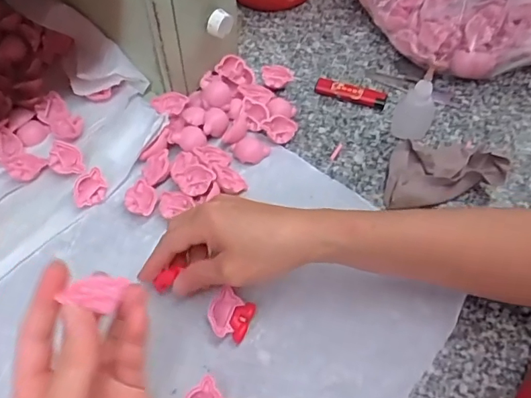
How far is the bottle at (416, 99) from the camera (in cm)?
45.5
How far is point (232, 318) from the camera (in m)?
0.360
